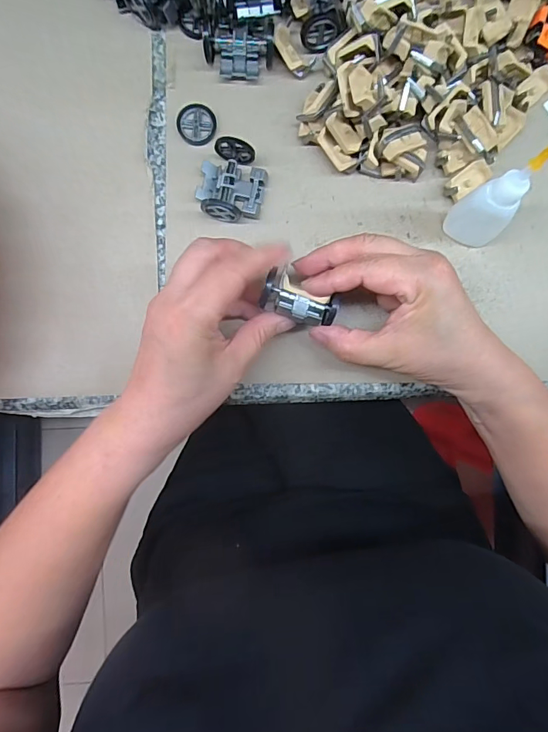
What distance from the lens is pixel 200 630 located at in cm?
20.5

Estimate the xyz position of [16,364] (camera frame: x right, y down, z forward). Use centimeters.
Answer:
(-17.8, -0.1, 29.3)

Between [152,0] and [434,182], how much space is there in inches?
9.14

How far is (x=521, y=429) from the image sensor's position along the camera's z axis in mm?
258

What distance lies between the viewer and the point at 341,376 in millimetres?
299

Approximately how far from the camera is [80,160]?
0.990 feet

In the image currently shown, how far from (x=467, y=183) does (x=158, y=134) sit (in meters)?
0.224

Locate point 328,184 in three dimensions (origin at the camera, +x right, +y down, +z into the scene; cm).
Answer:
(3.9, -13.1, 30.6)

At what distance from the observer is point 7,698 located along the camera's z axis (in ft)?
0.757

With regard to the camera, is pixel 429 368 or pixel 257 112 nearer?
pixel 429 368

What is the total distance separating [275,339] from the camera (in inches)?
11.75

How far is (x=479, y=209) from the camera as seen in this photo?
264mm

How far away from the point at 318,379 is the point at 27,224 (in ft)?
0.757

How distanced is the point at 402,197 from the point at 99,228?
21.9 cm

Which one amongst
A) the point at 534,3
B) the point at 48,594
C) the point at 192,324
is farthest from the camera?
the point at 534,3

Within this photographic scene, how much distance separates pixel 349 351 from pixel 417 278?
5.6 centimetres

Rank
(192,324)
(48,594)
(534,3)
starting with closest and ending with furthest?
(192,324)
(48,594)
(534,3)

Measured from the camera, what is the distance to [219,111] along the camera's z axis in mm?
303

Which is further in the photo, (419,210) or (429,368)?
(419,210)

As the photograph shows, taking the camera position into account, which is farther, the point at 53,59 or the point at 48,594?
the point at 53,59

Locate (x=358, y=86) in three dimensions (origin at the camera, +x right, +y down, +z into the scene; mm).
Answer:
(56, -183, 277)

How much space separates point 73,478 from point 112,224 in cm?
17.5

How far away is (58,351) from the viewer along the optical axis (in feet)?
0.970
